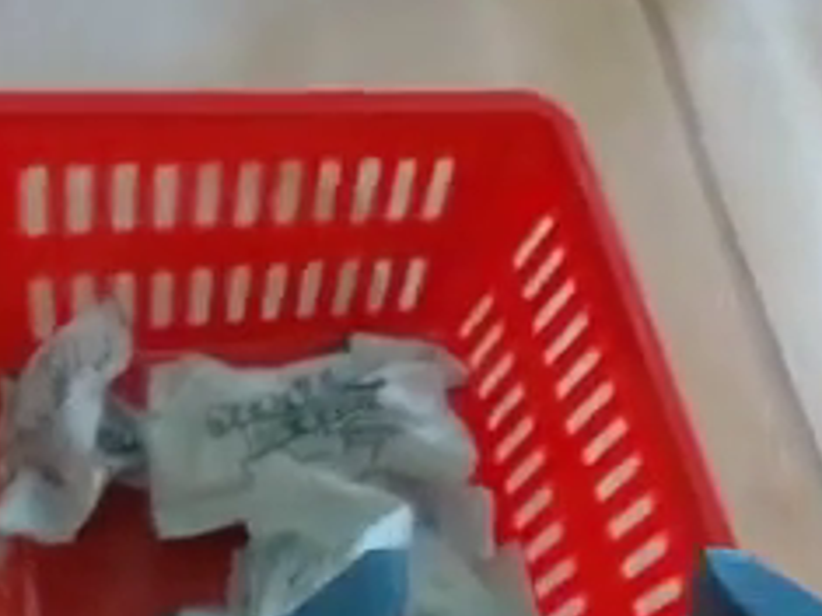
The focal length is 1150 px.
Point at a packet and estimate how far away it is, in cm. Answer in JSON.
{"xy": [348, 411], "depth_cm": 19.1}
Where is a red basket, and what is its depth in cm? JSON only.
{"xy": [285, 218], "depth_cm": 20.5}
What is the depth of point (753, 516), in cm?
24.3
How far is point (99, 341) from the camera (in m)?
0.200
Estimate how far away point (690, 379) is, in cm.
25.6
